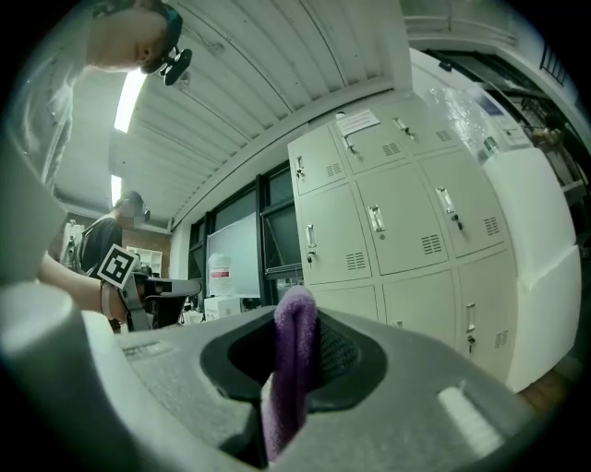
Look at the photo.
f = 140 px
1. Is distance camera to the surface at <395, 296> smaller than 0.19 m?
no
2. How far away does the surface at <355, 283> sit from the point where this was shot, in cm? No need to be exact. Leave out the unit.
51
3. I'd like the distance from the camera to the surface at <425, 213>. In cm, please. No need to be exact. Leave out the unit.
42
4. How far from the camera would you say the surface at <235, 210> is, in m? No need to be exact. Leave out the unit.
2.64
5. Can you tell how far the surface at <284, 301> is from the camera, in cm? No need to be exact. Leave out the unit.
9
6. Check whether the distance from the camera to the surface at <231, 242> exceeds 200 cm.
yes
